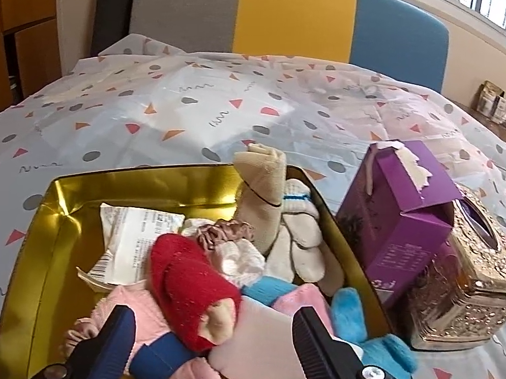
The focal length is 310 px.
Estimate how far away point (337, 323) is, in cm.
18.9
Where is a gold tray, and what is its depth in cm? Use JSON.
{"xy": [47, 295], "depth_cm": 25.6}
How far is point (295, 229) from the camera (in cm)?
28.9
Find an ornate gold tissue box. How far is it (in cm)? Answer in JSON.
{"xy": [473, 284], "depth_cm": 17.9}
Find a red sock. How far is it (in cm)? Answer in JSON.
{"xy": [185, 282], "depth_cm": 20.0}
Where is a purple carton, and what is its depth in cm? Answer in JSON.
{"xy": [394, 218], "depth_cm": 20.2}
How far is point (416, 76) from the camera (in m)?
0.806
